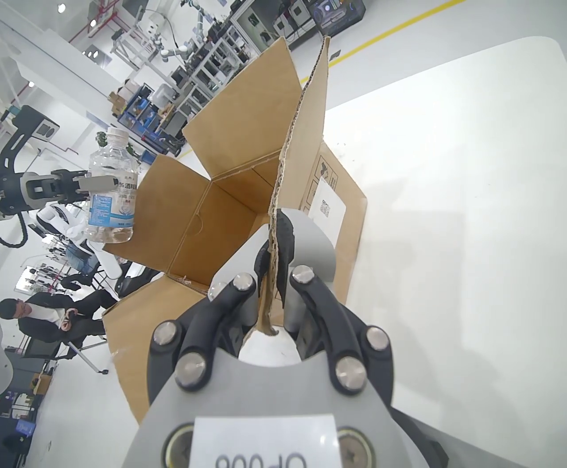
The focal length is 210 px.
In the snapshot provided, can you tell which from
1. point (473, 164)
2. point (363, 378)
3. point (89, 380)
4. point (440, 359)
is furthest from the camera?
point (89, 380)

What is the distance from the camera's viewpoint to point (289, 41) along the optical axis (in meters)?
2.858

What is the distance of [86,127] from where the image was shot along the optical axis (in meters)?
4.965

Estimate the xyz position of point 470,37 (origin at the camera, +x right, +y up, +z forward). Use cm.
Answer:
(119.3, 114.9, 108.4)

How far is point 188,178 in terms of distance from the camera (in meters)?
0.443

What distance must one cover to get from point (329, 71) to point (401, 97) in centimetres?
207.9

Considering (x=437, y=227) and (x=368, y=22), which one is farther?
(x=368, y=22)

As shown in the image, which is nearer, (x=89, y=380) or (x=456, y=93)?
(x=456, y=93)

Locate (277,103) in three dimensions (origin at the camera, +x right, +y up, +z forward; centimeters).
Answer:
(0.5, 17.0, 28.4)

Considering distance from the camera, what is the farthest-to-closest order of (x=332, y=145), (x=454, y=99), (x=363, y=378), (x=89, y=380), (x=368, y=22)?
(x=89, y=380), (x=368, y=22), (x=332, y=145), (x=454, y=99), (x=363, y=378)

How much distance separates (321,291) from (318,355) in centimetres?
2.1

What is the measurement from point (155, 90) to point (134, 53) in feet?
2.704

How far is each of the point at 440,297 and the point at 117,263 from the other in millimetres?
2619

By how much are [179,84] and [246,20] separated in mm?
2500

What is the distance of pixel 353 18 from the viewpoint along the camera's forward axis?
2.066m

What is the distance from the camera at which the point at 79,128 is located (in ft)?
16.124

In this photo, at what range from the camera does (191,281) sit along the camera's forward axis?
43.0 cm

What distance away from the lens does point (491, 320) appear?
0.202 m

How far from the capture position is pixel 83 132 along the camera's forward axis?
496.3 cm

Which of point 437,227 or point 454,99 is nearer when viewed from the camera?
point 437,227

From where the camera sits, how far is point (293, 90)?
0.854 feet

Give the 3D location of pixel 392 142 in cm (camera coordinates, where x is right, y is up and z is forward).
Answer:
(22.6, 16.2, 38.6)

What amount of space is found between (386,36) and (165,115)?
4987mm
